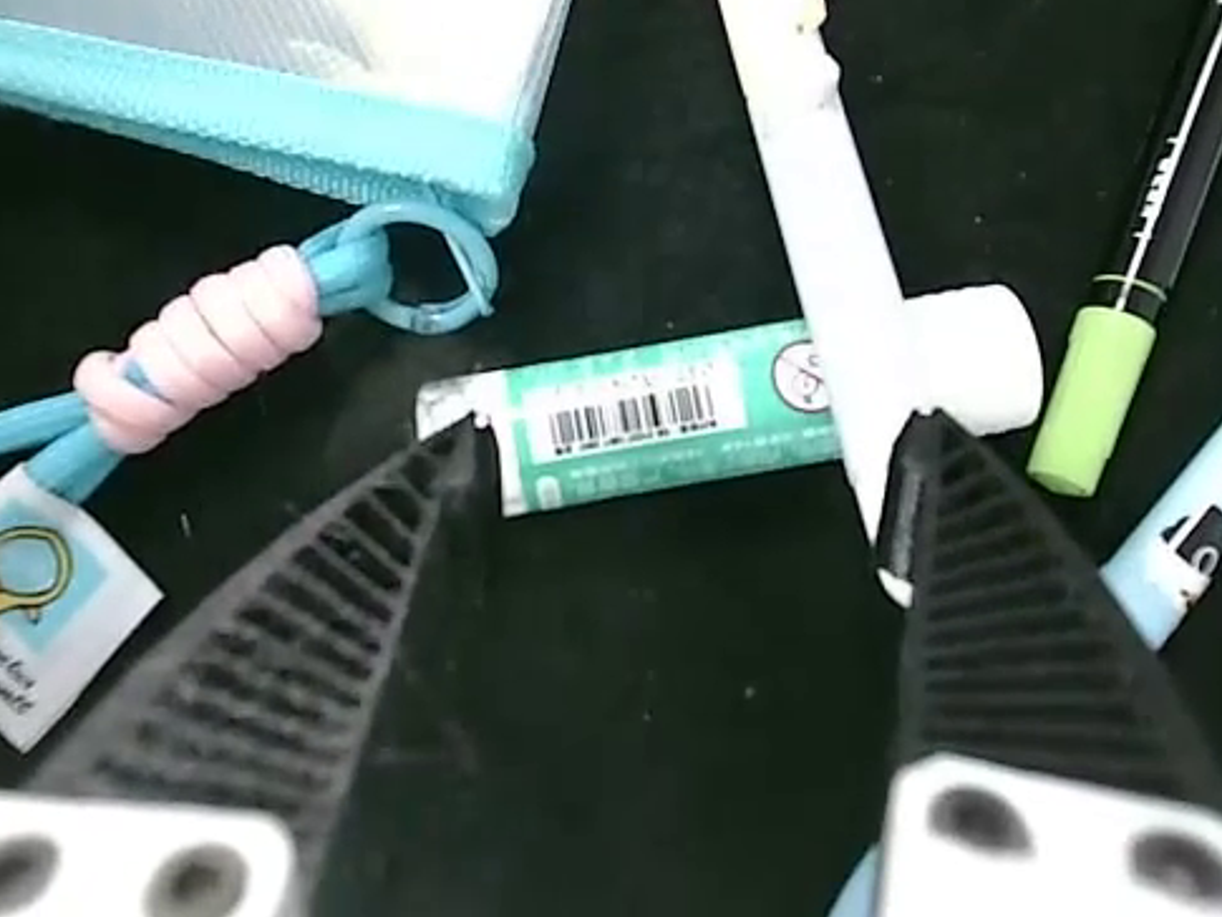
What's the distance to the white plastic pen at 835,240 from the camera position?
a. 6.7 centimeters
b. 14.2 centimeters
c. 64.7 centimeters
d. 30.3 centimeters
b. 14.2 centimeters
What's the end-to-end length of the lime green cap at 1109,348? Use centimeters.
2.5 centimeters
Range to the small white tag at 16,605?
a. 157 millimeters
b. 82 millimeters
a. 157 millimeters
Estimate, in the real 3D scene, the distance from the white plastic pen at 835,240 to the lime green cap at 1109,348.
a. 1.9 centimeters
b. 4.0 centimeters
b. 4.0 centimeters
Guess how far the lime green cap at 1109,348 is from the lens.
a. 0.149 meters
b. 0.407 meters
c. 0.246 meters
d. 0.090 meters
a. 0.149 meters
